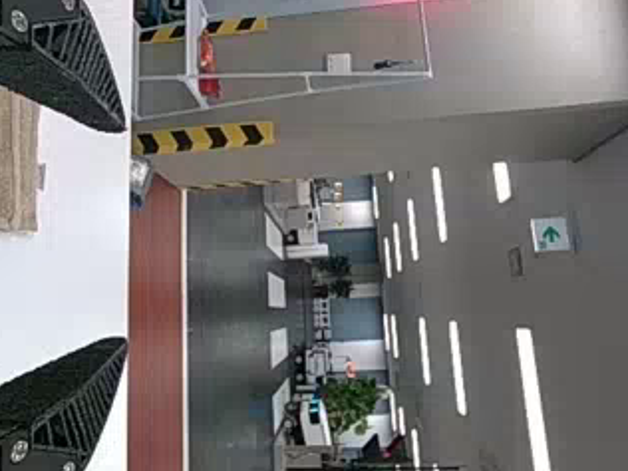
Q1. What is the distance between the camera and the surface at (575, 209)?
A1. Approx. 2.94 m

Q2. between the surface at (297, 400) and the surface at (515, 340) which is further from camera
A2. The surface at (297, 400)

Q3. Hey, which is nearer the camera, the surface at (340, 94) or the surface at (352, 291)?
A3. The surface at (340, 94)

